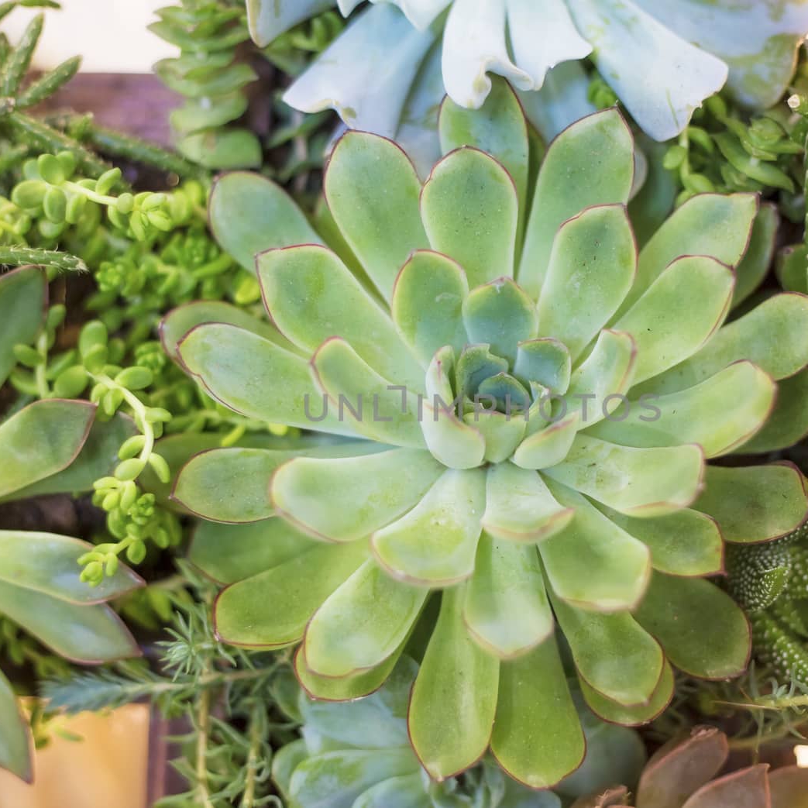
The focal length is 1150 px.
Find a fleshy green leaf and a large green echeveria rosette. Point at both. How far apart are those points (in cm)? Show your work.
Fleshy green leaf: pixel (24, 559), depth ~ 25.5 cm
Large green echeveria rosette: pixel (514, 440), depth ~ 24.8 cm
Gap across the image ~ 11.2 cm
Depth gap = 25.5 - 24.8 = 0.7 cm
Straight-line distance = sqrt(gap across the image**2 + depth gap**2) = sqrt(11.2**2 + 0.7**2) = 11.2 cm
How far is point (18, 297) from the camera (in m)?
0.262
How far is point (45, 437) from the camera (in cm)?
25.8
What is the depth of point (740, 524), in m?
0.252
